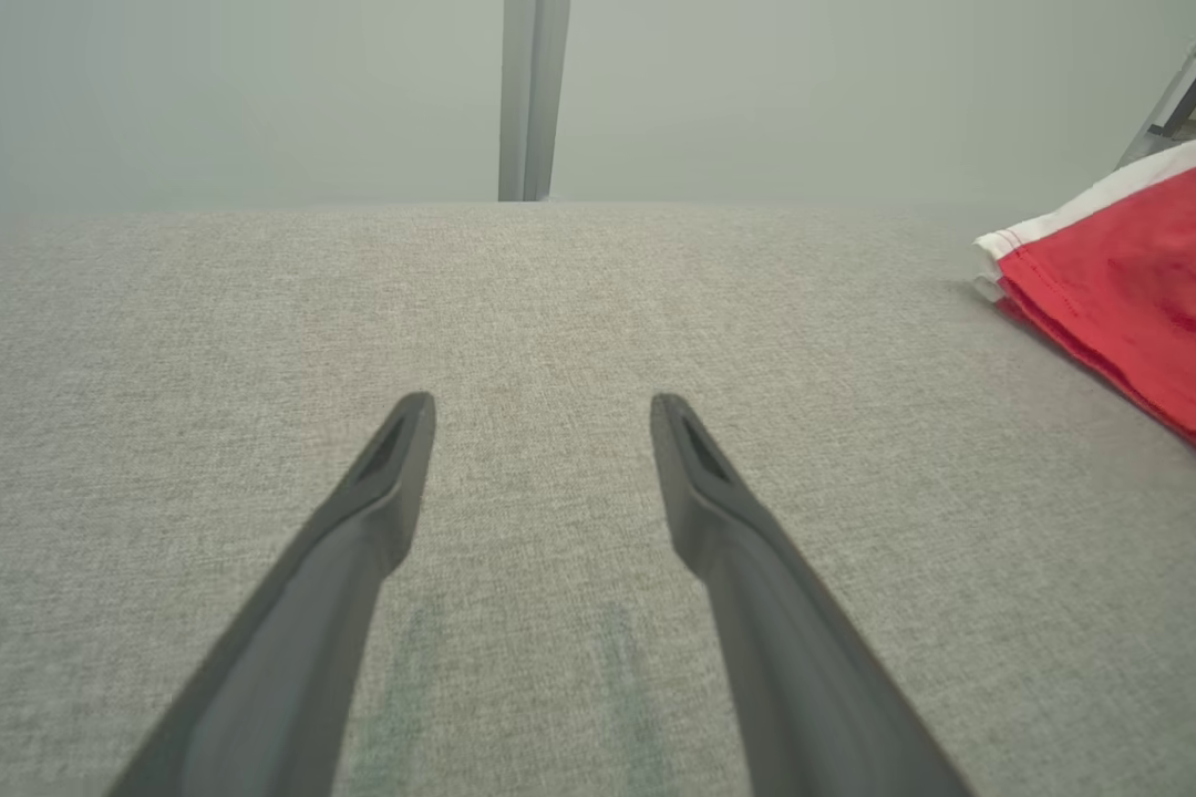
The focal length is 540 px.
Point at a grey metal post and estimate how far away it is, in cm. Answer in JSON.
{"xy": [533, 101], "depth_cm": 57.5}
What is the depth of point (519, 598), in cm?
13.7
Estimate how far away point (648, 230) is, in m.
0.303
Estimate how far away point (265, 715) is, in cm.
5.6
